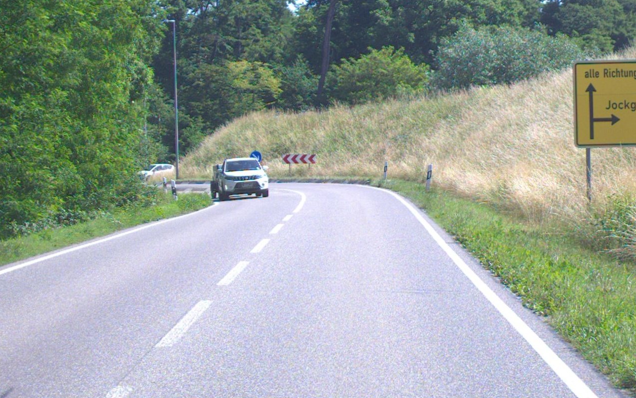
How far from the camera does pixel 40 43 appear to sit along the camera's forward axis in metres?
35.2

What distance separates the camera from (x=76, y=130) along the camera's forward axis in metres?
41.0

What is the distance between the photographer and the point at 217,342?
1317 cm

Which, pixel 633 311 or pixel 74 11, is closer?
pixel 633 311

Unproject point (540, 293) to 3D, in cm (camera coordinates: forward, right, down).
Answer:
(1705, 222, 94)

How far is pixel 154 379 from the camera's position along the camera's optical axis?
11.1m

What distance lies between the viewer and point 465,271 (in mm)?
20678

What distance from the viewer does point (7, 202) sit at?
114 feet

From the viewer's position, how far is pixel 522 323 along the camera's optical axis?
14.7 m

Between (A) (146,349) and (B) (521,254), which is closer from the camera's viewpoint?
(A) (146,349)

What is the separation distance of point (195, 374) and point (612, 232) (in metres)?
15.6

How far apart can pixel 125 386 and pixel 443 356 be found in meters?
2.73

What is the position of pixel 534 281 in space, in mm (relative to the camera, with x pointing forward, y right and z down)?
(18301, 2320, 877)

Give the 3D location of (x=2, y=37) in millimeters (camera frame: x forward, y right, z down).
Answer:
(34780, -6369, -3229)

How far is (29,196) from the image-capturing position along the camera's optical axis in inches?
1360

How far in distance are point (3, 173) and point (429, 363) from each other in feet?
81.5

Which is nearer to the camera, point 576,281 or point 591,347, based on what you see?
point 591,347

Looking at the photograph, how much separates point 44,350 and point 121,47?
33.3 m

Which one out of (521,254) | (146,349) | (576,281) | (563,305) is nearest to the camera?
(146,349)

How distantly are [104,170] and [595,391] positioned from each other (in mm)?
35003

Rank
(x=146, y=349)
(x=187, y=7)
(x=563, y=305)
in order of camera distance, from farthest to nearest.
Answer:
(x=187, y=7), (x=563, y=305), (x=146, y=349)

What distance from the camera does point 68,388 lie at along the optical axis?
1061 cm

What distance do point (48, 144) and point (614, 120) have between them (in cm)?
1151
